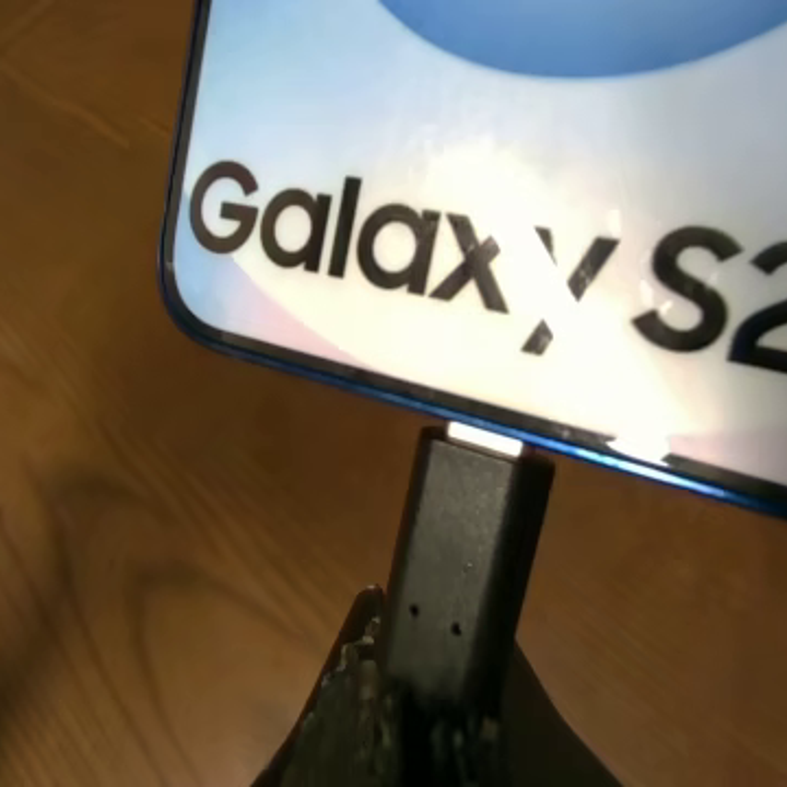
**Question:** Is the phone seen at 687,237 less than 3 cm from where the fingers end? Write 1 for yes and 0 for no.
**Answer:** 0

